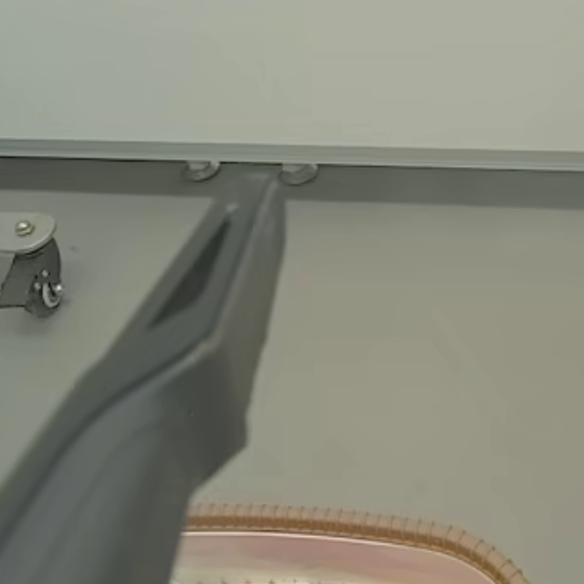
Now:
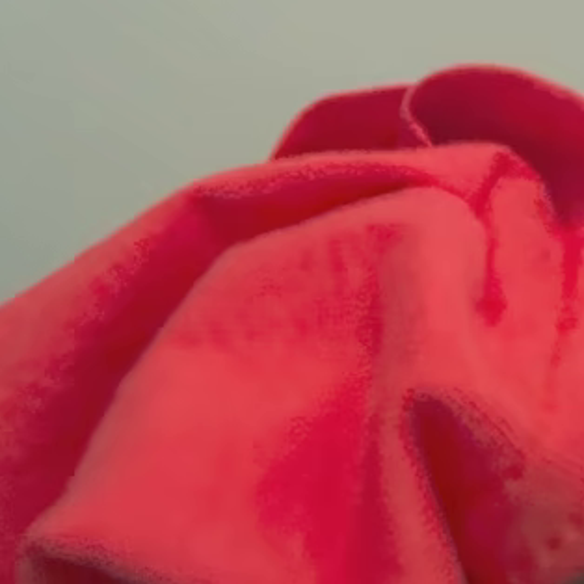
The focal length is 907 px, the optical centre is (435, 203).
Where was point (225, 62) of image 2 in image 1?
out of view
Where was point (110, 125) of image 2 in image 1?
out of view
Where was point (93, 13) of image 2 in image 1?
out of view
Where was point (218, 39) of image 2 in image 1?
out of view
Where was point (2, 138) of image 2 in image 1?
out of view
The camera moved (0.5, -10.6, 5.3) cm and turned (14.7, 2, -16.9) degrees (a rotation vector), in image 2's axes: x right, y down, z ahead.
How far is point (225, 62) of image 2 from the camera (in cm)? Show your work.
Same point in image 1: out of view, so can't triangulate
Estimated depth ≈ 65.9 cm
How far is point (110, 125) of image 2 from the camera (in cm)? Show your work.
Same point in image 1: out of view, so can't triangulate
Estimated depth ≈ 70.5 cm
